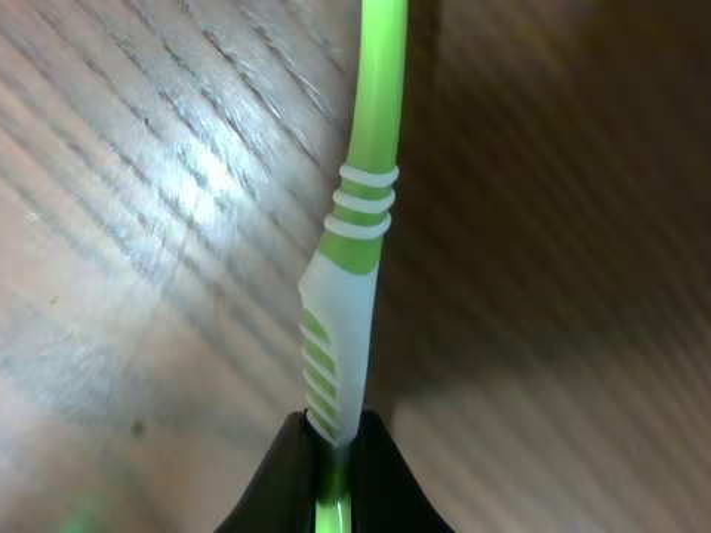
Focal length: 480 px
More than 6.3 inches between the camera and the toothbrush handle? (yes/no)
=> No.
